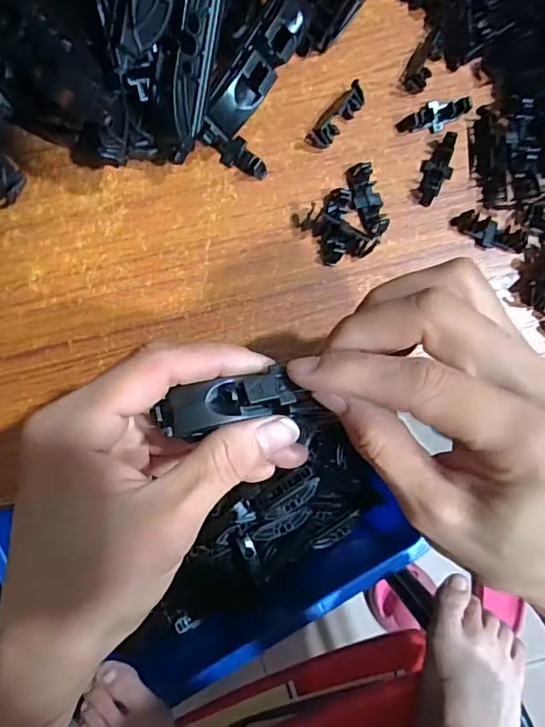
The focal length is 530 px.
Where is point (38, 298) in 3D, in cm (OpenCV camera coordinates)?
(-10.5, -2.9, 23.7)

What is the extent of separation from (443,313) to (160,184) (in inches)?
5.98

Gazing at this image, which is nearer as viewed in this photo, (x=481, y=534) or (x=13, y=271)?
(x=481, y=534)

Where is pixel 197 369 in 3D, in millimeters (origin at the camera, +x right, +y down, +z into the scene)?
(-24, 2, 168)

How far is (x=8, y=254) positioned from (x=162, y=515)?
15.1 cm

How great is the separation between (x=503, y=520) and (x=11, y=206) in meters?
0.234

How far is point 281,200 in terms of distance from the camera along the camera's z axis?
0.254 metres

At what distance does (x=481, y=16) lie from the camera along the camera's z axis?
261 millimetres

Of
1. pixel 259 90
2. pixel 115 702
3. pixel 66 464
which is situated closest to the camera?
pixel 66 464

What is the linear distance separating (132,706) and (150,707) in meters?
0.014

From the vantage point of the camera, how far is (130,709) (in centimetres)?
40.5

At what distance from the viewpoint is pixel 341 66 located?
263 mm

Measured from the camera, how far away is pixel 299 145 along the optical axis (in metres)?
0.257

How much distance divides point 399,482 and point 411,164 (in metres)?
0.164

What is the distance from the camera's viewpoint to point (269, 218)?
25.3 centimetres

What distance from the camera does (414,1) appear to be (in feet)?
0.882

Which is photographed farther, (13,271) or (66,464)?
(13,271)

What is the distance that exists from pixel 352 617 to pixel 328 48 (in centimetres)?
78.6

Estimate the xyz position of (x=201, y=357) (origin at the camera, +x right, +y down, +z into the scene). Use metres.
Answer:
(-0.023, -0.002, 0.168)

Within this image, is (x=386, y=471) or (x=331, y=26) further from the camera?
(x=331, y=26)

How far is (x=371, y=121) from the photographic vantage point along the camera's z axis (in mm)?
262

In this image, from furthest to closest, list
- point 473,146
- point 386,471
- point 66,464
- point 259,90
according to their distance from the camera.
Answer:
point 473,146
point 259,90
point 386,471
point 66,464

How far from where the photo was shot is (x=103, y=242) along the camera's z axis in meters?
0.243
